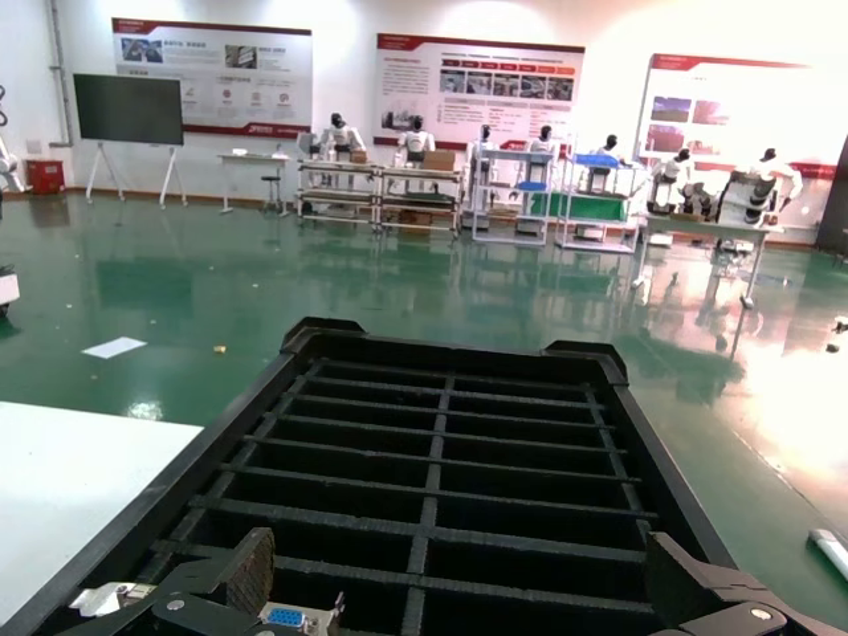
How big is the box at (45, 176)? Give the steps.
True span ≈ 39.2 cm
Endpoints: (45, 160), (45, 194)
Span in the image = 194 - 160 = 34 px
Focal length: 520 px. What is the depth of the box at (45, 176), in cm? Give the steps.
Depth = focal length · true span / span in the image = 520 · 39.2 / 34 = 599.5 cm
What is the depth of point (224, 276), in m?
3.97
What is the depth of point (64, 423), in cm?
63.4
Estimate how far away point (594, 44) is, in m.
5.61
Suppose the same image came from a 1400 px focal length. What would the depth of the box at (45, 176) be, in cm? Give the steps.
Depth = focal length · true span / span in the image = 1400 · 39.2 / 34 = 1614.1 cm
